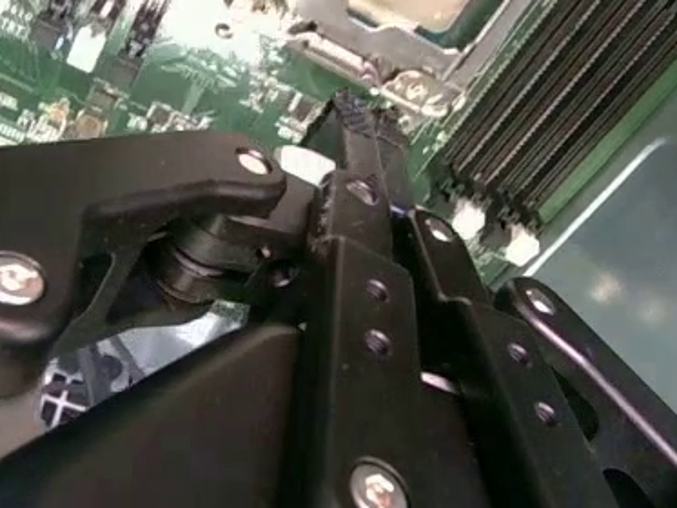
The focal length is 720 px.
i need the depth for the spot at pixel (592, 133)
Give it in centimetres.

21.0 centimetres

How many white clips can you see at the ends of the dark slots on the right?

Two

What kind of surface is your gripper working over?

A green circuit board

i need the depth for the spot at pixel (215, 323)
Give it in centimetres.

27.4 centimetres

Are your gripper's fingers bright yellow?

No, they are black.

